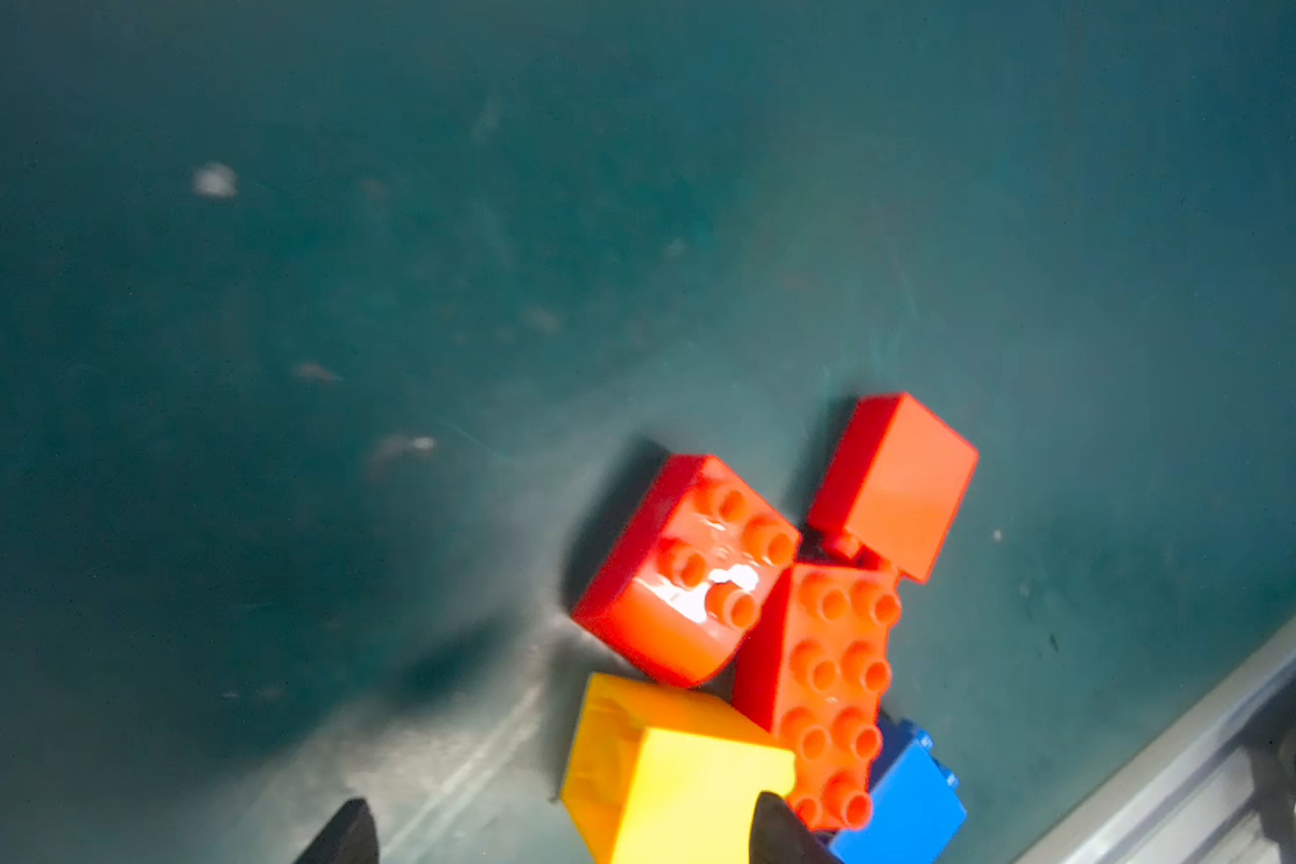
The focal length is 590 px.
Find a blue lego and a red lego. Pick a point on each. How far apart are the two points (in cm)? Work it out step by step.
Blue lego: pixel (886, 854), depth ≈ 16.2 cm
Red lego: pixel (704, 549), depth ≈ 13.3 cm
Gap across the image ≈ 10.1 cm
Depth gap = 16.2 − 13.3 = 2.9 cm
Total distance = √(gap across the image² + depth gap²) = √(10.1² + 2.9²) = 10.5 cm
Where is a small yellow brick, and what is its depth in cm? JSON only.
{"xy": [674, 762], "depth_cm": 12.1}
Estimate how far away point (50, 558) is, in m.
0.113
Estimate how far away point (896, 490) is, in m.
0.156
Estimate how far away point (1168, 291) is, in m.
0.205
